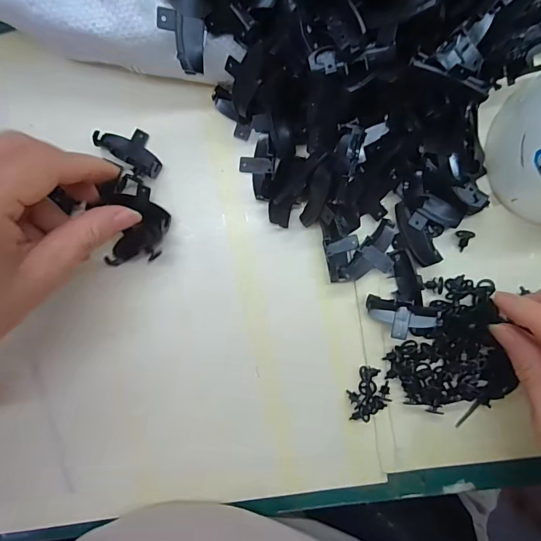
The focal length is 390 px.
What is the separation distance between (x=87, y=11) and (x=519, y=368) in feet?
0.933

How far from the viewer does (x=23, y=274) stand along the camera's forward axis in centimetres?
17.9

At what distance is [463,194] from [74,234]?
202mm

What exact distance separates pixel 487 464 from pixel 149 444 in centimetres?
21.7

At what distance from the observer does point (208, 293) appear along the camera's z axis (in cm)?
25.1

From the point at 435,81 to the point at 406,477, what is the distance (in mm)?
234

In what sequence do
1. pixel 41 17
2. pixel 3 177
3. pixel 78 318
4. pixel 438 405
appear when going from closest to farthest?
pixel 3 177
pixel 41 17
pixel 438 405
pixel 78 318

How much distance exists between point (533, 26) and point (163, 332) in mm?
271

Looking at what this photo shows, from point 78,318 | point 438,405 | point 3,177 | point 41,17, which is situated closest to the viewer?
point 3,177

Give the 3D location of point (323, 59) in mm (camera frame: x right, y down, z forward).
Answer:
(25, -98, 187)

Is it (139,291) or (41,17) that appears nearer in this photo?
(41,17)

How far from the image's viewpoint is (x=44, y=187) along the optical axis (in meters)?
0.177

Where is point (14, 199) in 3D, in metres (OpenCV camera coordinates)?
(-0.104, -0.029, 0.165)

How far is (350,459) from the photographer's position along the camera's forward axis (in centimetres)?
24.9

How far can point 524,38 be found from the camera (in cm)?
20.9

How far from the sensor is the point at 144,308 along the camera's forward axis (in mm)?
260

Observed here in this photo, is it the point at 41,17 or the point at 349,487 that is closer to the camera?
the point at 41,17

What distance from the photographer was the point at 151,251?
237 millimetres

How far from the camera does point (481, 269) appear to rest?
23.5 centimetres

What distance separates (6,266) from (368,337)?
0.632 ft

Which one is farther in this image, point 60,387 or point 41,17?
point 60,387

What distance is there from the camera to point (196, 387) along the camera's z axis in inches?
10.07

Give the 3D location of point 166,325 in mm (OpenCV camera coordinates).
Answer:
(-68, 36, 258)
